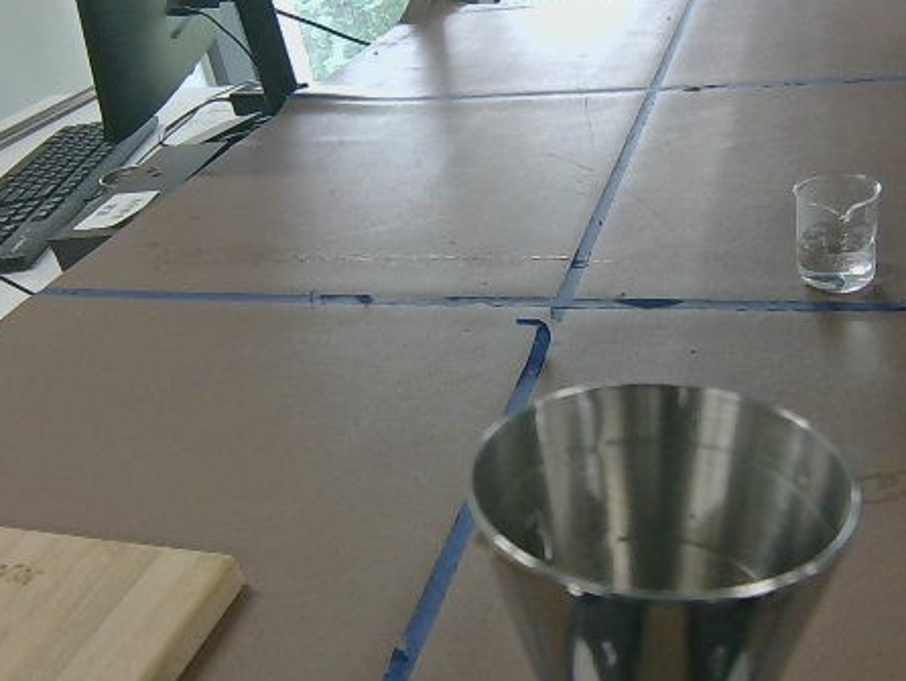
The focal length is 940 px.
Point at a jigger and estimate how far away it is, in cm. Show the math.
Position in the image: (691, 623)
Opposite edges: (498, 575), (825, 575)
Span in pixels = 825 - 498 = 327 px
Real span ≈ 6.0 cm
Depth = focal length · real span / span in pixels = 940 · 6.0 / 327 = 17.2 cm
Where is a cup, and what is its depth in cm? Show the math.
Position in the image: (837, 206)
Opposite edges: (797, 232), (876, 232)
Span in pixels = 876 - 797 = 79 px
Real span ≈ 4.5 cm
Depth = focal length · real span / span in pixels = 940 · 4.5 / 79 = 53.5 cm
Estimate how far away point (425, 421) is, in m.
0.503
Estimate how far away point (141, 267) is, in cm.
71.4
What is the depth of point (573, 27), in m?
1.172
